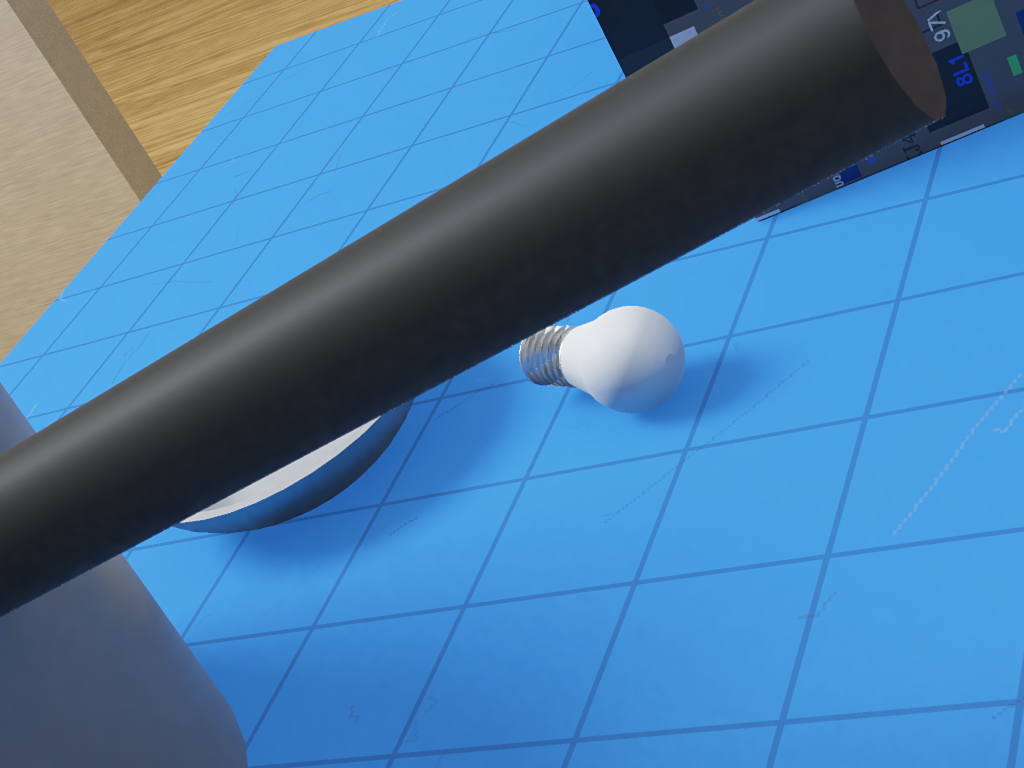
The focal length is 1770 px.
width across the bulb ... 2.0 cm
